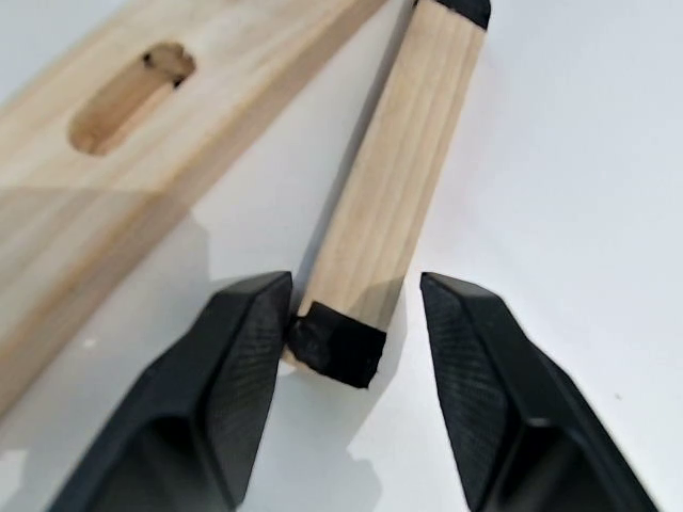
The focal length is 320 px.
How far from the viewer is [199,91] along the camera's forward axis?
0.279 ft

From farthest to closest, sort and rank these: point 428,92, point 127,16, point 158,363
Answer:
1. point 428,92
2. point 127,16
3. point 158,363

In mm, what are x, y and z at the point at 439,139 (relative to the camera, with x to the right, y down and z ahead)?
(30, -44, 109)

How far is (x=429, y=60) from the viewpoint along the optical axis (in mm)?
112

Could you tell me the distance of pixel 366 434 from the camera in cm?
9.2

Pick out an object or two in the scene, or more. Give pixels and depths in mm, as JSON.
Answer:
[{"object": "crossbar", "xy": [415, 160], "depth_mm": 106}]

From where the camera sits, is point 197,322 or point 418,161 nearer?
point 197,322

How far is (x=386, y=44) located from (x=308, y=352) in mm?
120

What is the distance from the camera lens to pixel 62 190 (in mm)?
74

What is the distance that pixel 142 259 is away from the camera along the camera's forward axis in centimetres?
9.1

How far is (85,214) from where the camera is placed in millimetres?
74

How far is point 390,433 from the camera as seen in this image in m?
0.093

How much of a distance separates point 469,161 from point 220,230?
0.288 ft

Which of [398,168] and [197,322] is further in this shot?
[398,168]

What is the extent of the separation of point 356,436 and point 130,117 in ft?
0.352

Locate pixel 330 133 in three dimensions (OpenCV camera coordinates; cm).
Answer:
(-0.6, -4.8, 11.5)

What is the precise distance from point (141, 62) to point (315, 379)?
96 mm

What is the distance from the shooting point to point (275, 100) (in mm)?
98
